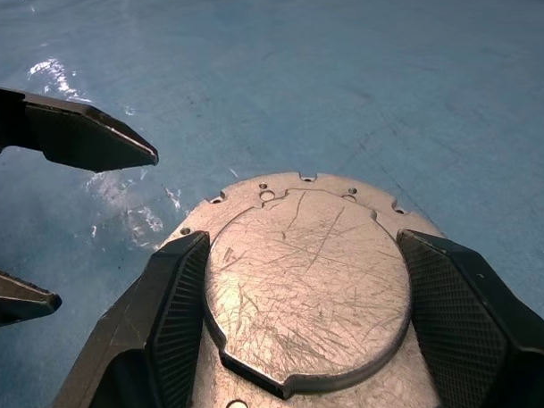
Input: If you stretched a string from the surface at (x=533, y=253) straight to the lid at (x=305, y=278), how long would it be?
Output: 123mm
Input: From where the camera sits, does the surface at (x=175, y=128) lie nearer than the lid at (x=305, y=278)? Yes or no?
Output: no
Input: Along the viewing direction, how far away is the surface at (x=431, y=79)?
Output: 258mm
